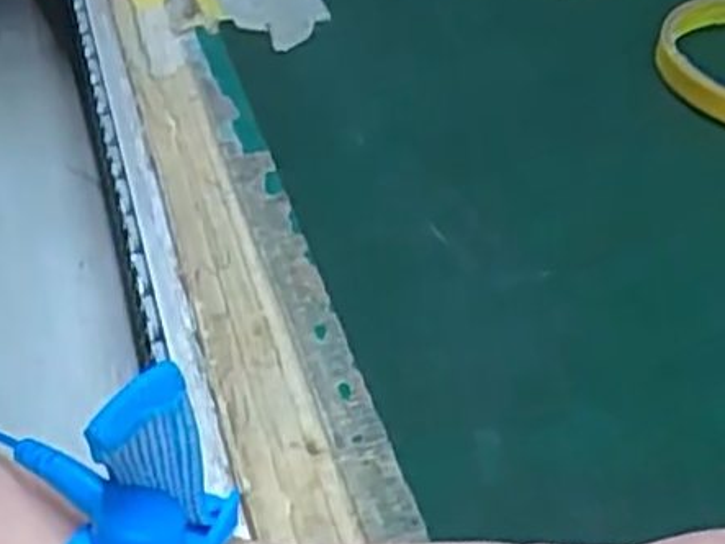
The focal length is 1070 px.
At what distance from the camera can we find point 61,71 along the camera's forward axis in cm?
62.2

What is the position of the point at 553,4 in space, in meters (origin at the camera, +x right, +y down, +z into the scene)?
(0.076, -0.107, 0.434)

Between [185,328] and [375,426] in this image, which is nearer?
[375,426]

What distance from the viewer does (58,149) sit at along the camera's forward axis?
56.5 centimetres

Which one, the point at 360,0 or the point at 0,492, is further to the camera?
the point at 360,0

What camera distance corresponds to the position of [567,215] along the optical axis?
1.126ft

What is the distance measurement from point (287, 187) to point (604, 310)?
4.04 inches

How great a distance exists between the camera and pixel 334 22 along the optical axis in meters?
0.42

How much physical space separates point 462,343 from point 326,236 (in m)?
0.05

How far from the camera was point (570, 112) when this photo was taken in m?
0.39

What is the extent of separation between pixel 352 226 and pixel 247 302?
42 millimetres

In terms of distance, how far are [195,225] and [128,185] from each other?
0.04 metres

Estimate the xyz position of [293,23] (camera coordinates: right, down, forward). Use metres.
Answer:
(-0.027, -0.097, 0.414)

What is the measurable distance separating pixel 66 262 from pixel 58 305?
21 millimetres

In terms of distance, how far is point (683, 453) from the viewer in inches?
11.30

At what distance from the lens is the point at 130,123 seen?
1.244 feet

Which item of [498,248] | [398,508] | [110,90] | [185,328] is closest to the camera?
[398,508]

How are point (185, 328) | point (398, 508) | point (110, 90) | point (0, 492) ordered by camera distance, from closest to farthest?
point (0, 492) → point (398, 508) → point (185, 328) → point (110, 90)

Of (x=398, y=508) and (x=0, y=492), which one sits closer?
(x=0, y=492)

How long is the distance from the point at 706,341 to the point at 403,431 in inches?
3.76

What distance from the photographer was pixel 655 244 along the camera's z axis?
1.101 feet

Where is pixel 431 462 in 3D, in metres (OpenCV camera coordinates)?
(0.016, 0.046, 0.268)

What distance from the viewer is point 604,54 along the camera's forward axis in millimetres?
413
